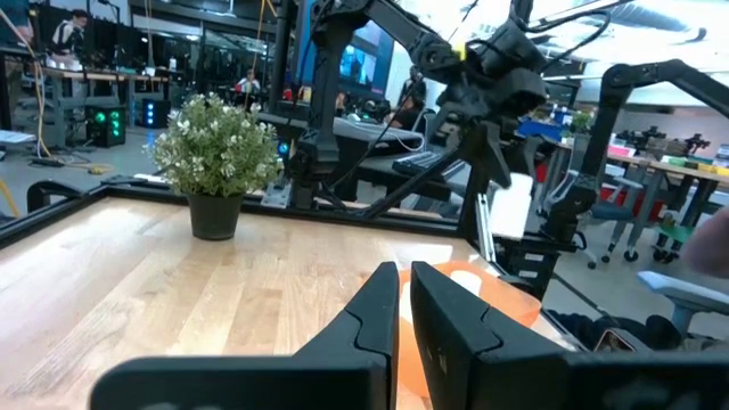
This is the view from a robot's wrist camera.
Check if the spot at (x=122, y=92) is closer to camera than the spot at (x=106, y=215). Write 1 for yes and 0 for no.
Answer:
0
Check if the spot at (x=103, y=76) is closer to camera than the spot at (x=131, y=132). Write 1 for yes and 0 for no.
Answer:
1
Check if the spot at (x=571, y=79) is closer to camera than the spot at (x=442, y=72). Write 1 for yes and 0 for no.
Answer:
0
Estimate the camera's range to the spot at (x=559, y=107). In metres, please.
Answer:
It's roughly 3.47 m from the lens.
